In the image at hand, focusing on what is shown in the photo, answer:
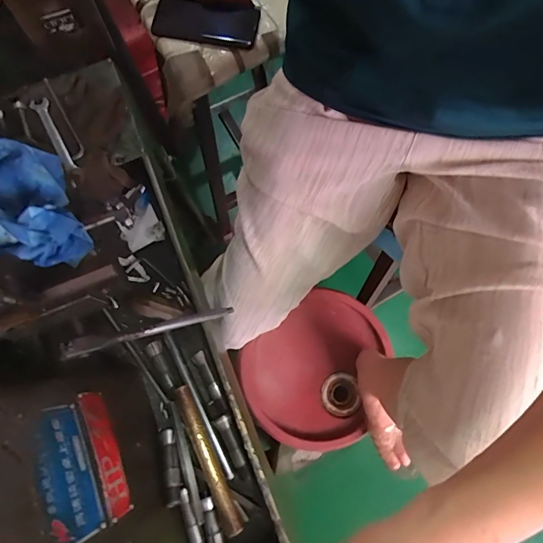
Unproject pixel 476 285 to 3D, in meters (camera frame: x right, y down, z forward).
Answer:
(0.187, 0.013, 0.362)

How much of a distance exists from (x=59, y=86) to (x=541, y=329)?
64.5 cm

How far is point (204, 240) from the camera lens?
1185mm

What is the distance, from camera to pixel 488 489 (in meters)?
0.20

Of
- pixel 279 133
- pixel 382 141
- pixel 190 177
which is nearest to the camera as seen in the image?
pixel 382 141

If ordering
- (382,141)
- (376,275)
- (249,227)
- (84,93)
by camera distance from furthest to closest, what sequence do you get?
(376,275) → (84,93) → (249,227) → (382,141)

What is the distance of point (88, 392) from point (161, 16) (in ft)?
1.87

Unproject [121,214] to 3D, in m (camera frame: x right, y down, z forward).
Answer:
(-0.122, -0.047, 0.327)

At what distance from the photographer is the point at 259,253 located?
493 millimetres

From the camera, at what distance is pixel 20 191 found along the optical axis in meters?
0.30

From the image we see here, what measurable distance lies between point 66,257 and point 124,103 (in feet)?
1.07

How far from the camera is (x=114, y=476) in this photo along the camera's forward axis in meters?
0.36

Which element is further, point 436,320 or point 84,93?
point 84,93

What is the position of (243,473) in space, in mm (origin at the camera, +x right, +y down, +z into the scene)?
(-30, 226, 457)

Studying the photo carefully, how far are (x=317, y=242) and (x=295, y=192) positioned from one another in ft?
0.26

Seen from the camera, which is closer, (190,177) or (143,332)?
(143,332)

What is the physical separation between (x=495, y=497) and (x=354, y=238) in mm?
348

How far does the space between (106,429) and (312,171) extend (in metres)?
0.33

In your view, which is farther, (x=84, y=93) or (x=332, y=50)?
(x=84, y=93)

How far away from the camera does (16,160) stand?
1.026 feet

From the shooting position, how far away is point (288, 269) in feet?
1.69

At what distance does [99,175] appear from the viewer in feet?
1.73

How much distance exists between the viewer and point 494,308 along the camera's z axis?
353 millimetres
